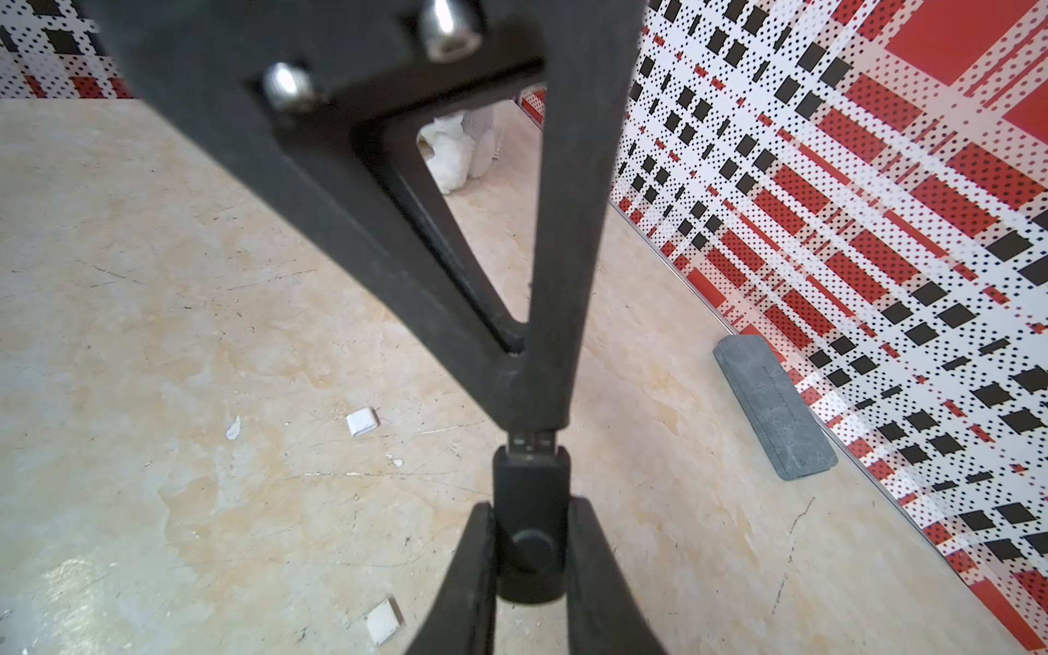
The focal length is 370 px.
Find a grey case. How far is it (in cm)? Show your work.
Pixel: (774, 405)
Edge pixels: (748, 419), (797, 391)
Size in pixels = sqrt((797 - 748)**2 + (419 - 391)**2) = 56 px
True size ~ 6.9 cm
Distance = focal length * true size / size in pixels = 370 * 6.9 / 56 = 45.6 cm
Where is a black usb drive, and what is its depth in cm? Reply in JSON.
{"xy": [530, 511], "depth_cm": 9.0}
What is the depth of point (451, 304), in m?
0.065
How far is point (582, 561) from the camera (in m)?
0.072
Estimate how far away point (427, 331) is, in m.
0.066
